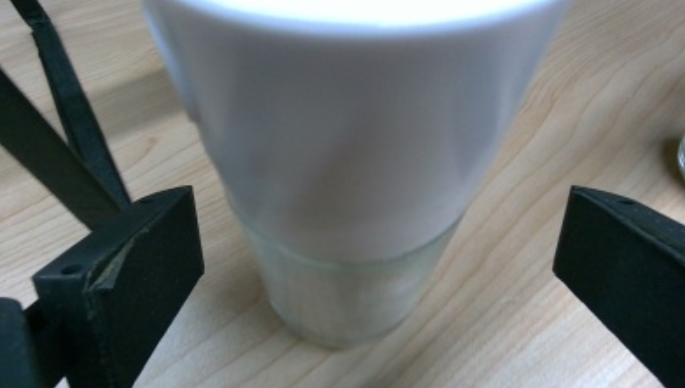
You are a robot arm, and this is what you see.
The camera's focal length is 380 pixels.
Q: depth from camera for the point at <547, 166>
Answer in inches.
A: ~6.9 inches
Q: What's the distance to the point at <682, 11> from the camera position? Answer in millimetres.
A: ~259 millimetres
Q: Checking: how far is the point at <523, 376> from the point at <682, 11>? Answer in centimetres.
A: ~28.9 centimetres
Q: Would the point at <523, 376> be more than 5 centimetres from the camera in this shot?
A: yep
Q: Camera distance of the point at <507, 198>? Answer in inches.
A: ~6.5 inches
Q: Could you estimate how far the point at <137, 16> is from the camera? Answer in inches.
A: ~9.4 inches
